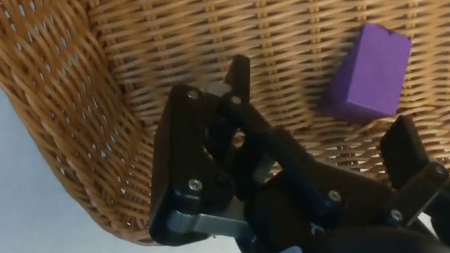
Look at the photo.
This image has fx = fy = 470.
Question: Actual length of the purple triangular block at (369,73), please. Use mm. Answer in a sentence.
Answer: Taking its longest dimension, the purple triangular block at (369,73) measures about 55 mm.

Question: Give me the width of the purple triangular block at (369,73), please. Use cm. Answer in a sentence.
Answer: The true width of the purple triangular block at (369,73) is 3.5 cm.

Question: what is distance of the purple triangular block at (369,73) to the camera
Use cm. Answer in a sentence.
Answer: From where the picture was taken, the purple triangular block at (369,73) is about 24.9 cm away.

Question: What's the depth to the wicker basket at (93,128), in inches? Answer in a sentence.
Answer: The camera sees the wicker basket at (93,128) at a depth of 9.9 in.

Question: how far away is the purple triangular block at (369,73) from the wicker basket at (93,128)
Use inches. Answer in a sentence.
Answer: The Euclidean distance from the wicker basket at (93,128) to the purple triangular block at (369,73) measures 5.8 in.

